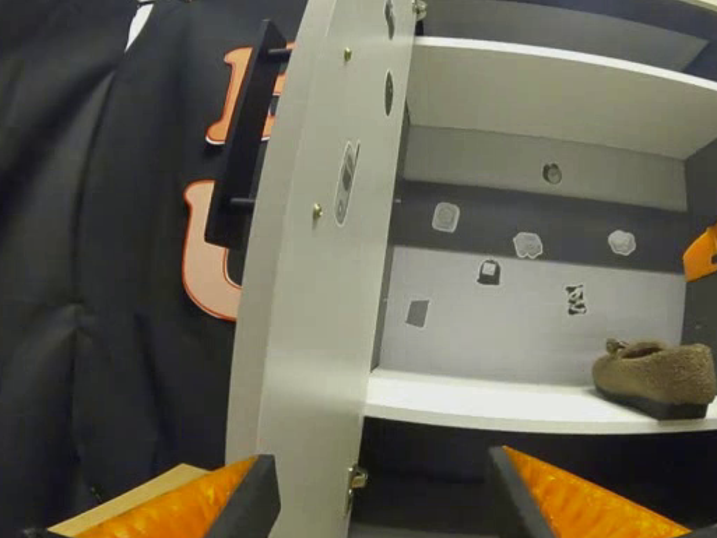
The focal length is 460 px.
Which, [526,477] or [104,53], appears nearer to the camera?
[526,477]

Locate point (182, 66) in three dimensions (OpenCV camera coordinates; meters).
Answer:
(-0.504, -0.640, 1.072)

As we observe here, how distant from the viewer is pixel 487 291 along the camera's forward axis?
0.74 m

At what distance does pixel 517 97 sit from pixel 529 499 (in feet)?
2.18

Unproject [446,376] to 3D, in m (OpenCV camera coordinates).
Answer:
(0.149, 0.209, 0.733)

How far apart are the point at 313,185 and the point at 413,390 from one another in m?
0.47

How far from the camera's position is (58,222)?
846 mm

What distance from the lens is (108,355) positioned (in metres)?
0.99

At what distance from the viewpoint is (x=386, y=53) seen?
32.8cm

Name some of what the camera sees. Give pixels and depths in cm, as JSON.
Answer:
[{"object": "shoe cabinet", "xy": [551, 95], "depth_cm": 58.6}]

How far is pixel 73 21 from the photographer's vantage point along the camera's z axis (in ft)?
2.42

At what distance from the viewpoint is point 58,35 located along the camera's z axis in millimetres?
704

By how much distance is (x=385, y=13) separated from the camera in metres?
0.30

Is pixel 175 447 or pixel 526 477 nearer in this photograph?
pixel 526 477

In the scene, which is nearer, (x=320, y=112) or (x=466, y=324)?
(x=320, y=112)

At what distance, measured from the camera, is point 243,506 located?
11.3 cm

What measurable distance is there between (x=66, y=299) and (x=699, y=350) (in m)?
1.19

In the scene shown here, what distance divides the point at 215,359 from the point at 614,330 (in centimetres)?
89.5
